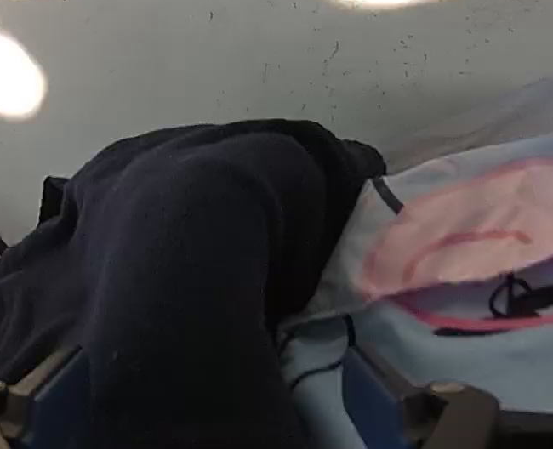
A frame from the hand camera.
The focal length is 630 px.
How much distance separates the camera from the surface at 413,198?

About 0.233 metres

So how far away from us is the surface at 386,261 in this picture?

About 0.220 metres

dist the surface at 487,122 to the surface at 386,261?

About 0.073 metres

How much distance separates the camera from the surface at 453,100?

About 0.262 metres

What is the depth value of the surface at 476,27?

About 0.237 metres

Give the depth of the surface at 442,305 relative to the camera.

About 0.197 metres

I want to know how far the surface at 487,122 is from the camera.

About 0.241 metres

